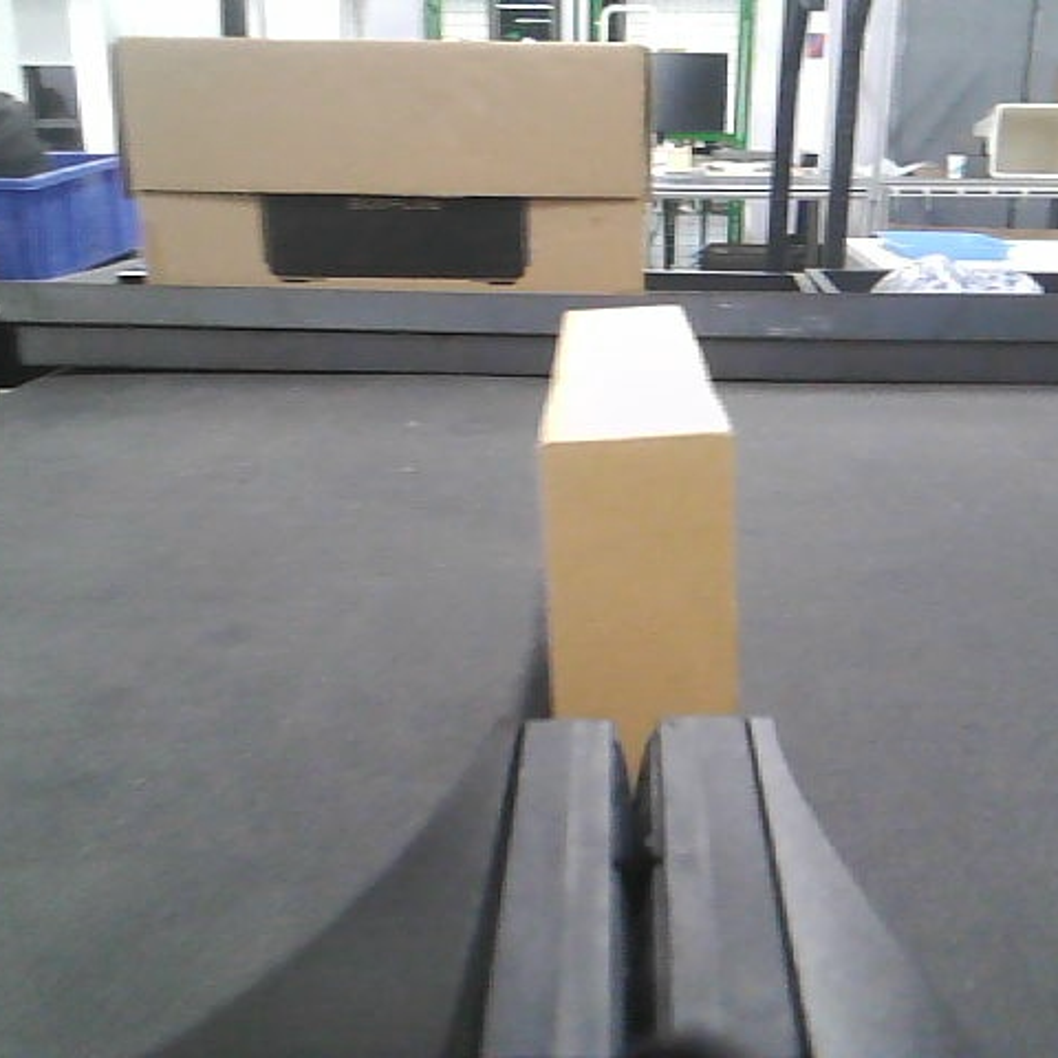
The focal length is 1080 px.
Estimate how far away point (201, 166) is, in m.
0.936
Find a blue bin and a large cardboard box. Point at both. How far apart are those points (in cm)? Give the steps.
Blue bin: pixel (47, 210), depth ≈ 170.5 cm
Large cardboard box: pixel (384, 168), depth ≈ 94.1 cm
Gap across the image ≈ 70.3 cm
Depth gap = 170.5 − 94.1 = 76.4 cm
Total distance = √(gap across the image² + depth gap²) = √(70.3² + 76.4²) = 103.8 cm
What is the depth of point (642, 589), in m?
0.250
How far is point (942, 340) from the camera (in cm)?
95.7
